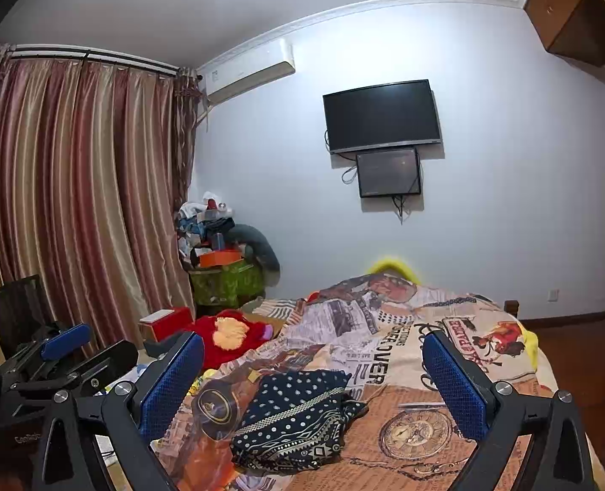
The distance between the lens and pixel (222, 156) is two hundred thirteen centimetres.
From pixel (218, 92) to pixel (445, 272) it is two hundred thirty-two centimetres.
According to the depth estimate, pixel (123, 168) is one hundred fifty-six centimetres from the camera.
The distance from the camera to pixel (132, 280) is one hundred fifty-five centimetres.
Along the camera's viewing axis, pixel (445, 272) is one hundred fifty-four centimetres out.
